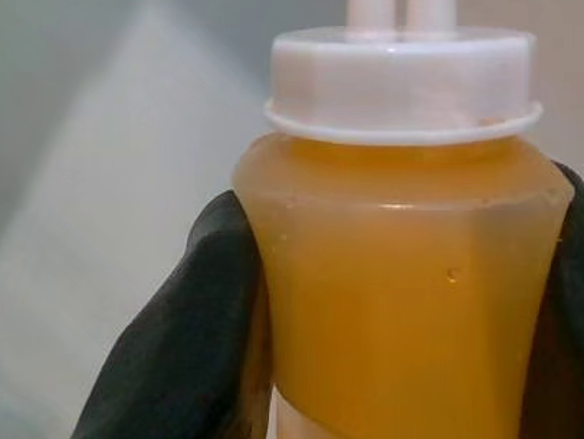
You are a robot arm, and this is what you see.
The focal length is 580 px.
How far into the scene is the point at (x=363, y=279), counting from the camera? Roughly 2.5 inches.
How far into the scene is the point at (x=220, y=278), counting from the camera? Roughly 2.5 inches.
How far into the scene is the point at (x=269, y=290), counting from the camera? Roughly 2.7 inches.
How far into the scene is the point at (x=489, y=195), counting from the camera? Roughly 2.4 inches.
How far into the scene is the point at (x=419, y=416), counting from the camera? Roughly 2.6 inches.
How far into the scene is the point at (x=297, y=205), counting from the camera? Roughly 2.5 inches.
